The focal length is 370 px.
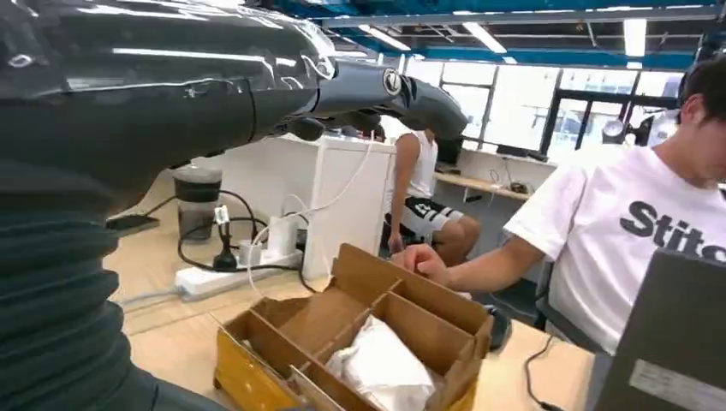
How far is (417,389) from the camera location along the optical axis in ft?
0.967

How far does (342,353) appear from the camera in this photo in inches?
13.01

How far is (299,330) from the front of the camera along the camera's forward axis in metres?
0.394

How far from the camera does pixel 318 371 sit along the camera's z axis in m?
0.298

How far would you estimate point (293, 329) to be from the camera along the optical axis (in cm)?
39.6

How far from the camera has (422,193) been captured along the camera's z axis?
229.4 centimetres

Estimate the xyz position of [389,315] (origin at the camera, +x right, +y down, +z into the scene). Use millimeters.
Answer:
(21, 113, 384)

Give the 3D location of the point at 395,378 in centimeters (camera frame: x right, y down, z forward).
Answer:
(2.2, 14.0, 29.8)

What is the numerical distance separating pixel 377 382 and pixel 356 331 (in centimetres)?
6.4

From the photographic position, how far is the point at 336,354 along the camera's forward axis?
0.331m

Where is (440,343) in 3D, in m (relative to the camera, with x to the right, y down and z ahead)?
(0.069, 0.132, 0.353)

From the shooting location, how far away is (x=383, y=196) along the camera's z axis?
0.744m

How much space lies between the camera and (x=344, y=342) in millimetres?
341
